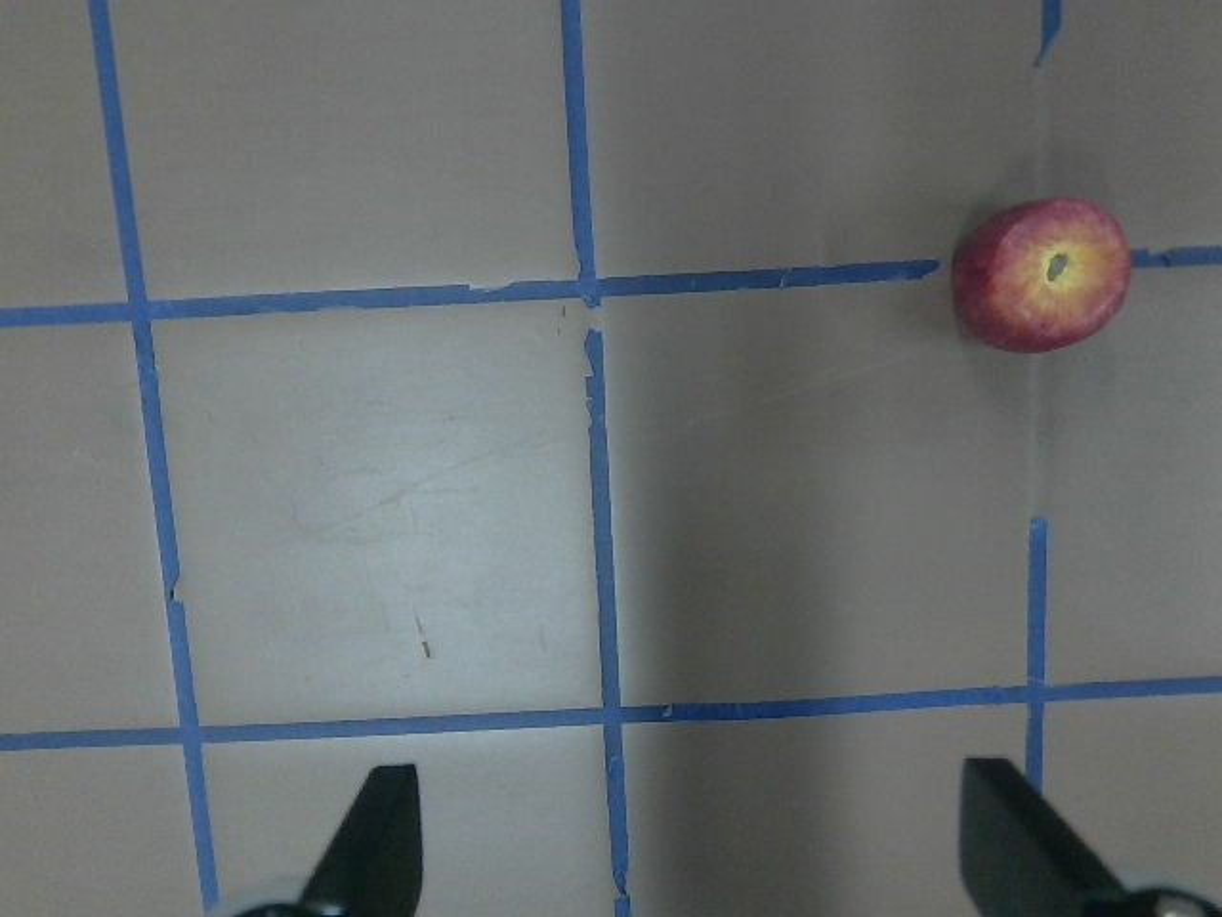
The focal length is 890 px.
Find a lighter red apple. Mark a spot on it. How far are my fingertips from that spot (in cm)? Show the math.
Where the fingertips would meet: at (684, 779), depth: about 16.0 cm
Lighter red apple: at (1041, 272), depth: about 40.6 cm
Ahead = object depth - fingertip depth = 40.6 - 16.0 = 24.6 cm
Right of the fingertips: about 18.3 cm
Down from the fingertips: about -14.5 cm
Total distance = sqrt(ahead^2 + right^2 + down^2) = sqrt(24.6^2 + 18.3^2 + (-14.5)^2) = 33.9 cm
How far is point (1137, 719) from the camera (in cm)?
50.4
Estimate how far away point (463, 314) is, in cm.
47.2
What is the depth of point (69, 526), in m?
0.49
